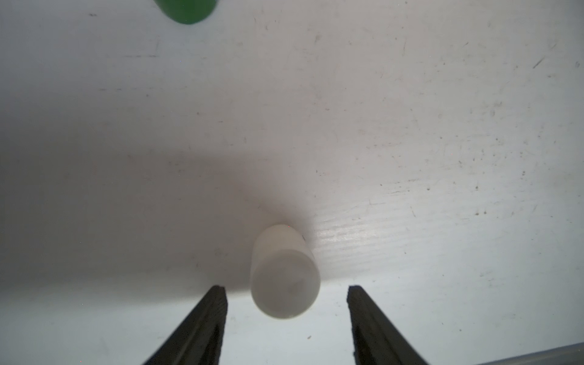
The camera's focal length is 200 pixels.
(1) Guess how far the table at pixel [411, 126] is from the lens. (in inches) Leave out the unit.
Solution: 5.1
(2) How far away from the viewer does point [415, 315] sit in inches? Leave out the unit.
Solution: 5.7
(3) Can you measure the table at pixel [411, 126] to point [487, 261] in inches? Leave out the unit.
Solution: 4.3
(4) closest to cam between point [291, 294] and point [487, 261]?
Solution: point [291, 294]
